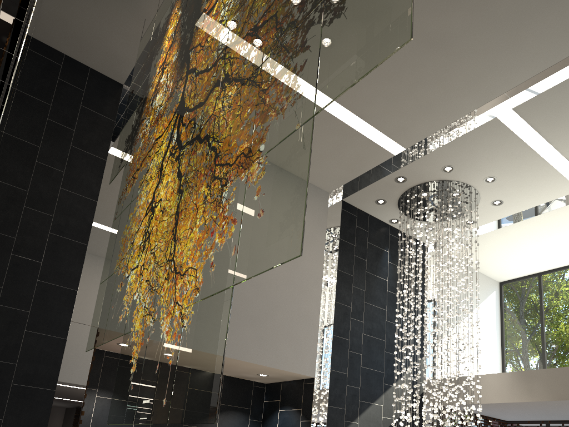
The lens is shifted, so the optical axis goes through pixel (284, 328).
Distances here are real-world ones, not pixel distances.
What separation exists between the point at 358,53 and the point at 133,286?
205cm

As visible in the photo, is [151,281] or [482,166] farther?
[482,166]

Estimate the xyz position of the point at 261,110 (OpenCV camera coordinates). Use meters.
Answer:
(-0.10, -0.99, 2.17)

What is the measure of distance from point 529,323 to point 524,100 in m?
5.70

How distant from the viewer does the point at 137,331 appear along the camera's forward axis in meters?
2.85

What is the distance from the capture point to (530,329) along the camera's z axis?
33.2 ft

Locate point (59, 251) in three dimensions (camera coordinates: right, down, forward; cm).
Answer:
(-248, -85, 529)

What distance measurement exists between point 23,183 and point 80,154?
76cm

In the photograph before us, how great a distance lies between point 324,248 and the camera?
7761mm

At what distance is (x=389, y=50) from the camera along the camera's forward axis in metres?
1.50

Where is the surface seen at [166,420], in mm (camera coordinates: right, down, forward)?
(-545, 421, 2211)

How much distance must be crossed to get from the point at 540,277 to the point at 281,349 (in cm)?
655

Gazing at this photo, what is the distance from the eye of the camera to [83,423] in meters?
6.36

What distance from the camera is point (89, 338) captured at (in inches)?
148

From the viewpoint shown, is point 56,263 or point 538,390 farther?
point 538,390

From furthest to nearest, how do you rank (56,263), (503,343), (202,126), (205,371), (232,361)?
(503,343)
(232,361)
(56,263)
(202,126)
(205,371)

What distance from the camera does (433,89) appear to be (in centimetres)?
568

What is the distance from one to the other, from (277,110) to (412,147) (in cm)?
527

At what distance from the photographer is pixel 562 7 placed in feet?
15.0

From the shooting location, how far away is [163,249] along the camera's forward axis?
2821 millimetres

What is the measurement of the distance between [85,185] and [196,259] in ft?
12.9

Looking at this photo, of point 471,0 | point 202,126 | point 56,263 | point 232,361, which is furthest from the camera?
point 232,361
